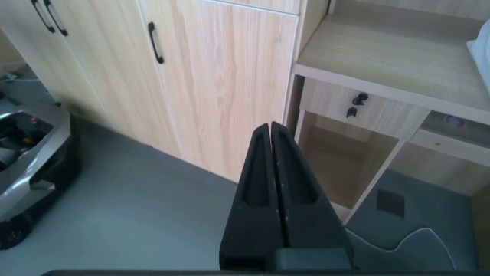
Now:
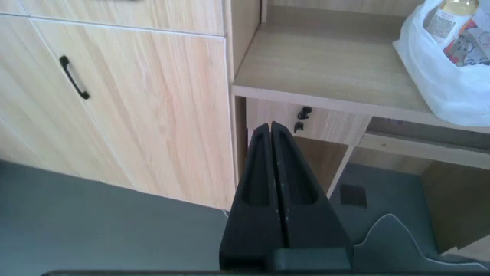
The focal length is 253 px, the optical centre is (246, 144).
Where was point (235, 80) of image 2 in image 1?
[298, 60]
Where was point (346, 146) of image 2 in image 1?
[396, 140]
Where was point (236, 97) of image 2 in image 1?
[296, 76]
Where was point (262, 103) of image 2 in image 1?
[321, 85]
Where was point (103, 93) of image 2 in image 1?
[176, 59]
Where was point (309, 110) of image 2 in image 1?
[365, 97]
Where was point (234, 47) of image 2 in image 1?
[304, 27]
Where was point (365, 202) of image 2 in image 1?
[403, 211]
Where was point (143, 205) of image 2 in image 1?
[186, 173]
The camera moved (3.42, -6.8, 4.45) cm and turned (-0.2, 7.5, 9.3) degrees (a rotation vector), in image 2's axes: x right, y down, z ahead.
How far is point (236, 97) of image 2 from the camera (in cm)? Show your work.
In image 1: (296, 76)
Lens distortion: small
Corrected for the turn = (296, 76) rotated by (0.2, -7.5, -9.3) degrees = (251, 72)
Shift in y = 72 - 97 = -25 px
Pixels from centre = 72 - 144 = -72 px
Depth = (focal length * move down - pixels from centre * move ahead) / shift = (253 * (-6.8) - (-72) * 4.45) / (-25) = (-1720.4 - (-320.4)) / (-25) = -1400 / (-25) = 56.0 cm
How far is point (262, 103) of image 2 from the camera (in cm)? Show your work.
In image 1: (321, 85)
Lens distortion: small
Corrected for the turn = (321, 85) rotated by (0.2, -7.5, -9.3) degrees = (276, 77)
Shift in y = 77 - 103 = -26 px
Pixels from centre = 77 - 144 = -67 px
Depth = (focal length * move down - pixels from centre * move ahead) / shift = (253 * (-6.8) - (-67) * 4.45) / (-26) = (-1720.4 - (-298.15)) / (-26) = -1422.25 / (-26) = 54.7 cm
